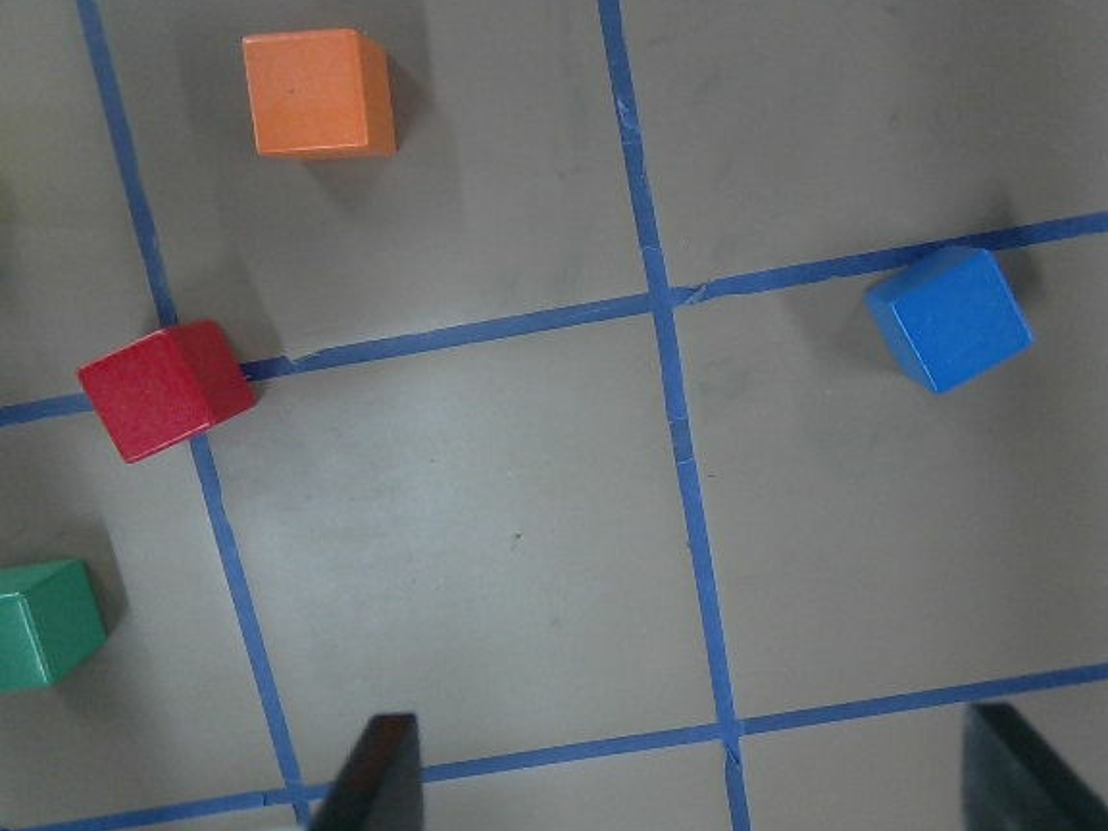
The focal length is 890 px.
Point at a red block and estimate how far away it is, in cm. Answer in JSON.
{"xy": [160, 391], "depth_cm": 40.6}
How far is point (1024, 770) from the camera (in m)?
0.12
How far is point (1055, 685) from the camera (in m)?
0.48
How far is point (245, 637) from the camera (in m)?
0.48
